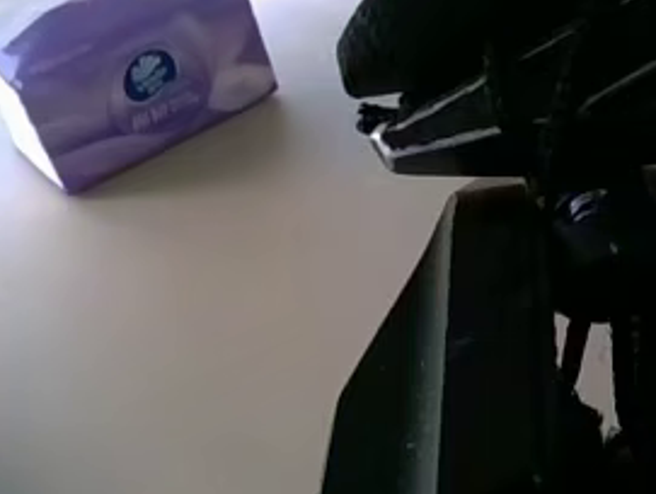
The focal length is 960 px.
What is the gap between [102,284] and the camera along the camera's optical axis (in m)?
0.41

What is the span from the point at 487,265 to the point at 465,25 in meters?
0.02

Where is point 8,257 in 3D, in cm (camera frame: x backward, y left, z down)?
(-44.6, 13.8, 0.3)

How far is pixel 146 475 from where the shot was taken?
322 millimetres

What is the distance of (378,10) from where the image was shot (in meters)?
0.09

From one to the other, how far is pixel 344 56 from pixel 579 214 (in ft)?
0.09

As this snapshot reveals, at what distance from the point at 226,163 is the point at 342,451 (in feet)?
1.31

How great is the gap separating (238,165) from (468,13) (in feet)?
1.25

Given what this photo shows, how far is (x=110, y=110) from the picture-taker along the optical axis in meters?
0.47

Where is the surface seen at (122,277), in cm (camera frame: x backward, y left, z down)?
(-41.3, 8.3, 1.1)

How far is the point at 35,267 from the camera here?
435 millimetres

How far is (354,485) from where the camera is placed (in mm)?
66

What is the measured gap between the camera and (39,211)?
0.47 metres

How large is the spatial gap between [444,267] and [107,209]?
0.40m

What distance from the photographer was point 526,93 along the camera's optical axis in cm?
8.2

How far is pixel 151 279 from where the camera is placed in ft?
1.34

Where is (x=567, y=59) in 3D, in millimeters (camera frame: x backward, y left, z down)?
(-80, -21, -16)
